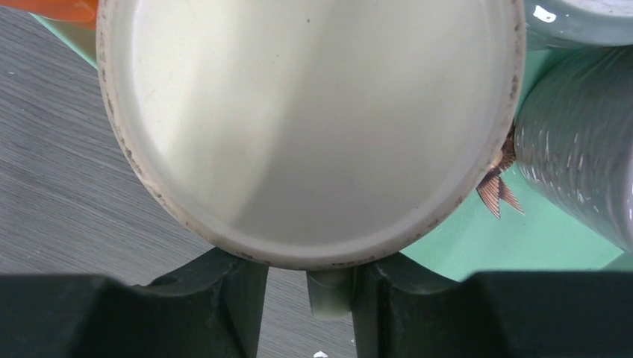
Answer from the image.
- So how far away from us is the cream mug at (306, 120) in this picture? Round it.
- 3 inches, roughly.
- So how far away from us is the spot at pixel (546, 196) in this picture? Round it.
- 7 inches, roughly.
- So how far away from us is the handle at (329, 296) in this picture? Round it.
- 4 inches, roughly.
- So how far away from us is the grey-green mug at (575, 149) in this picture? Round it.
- 5 inches, roughly.
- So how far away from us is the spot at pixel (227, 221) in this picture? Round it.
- 4 inches, roughly.
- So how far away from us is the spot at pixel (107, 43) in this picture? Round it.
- 3 inches, roughly.
